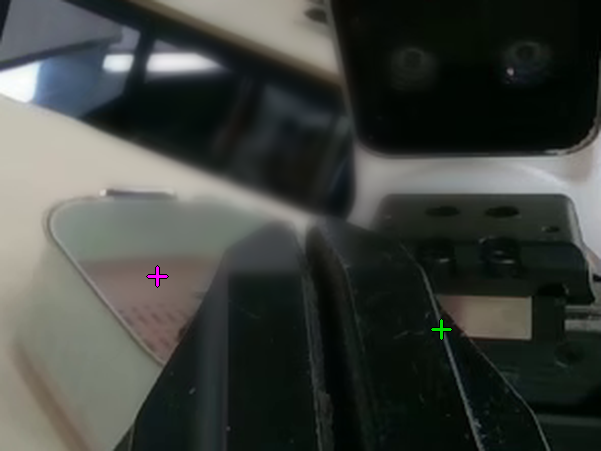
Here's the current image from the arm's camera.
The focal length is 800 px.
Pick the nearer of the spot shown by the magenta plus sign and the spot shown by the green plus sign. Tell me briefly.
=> Looks like the spot shown by the green plus sign.
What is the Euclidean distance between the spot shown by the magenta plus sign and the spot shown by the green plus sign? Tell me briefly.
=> Straight line: 358 mm.
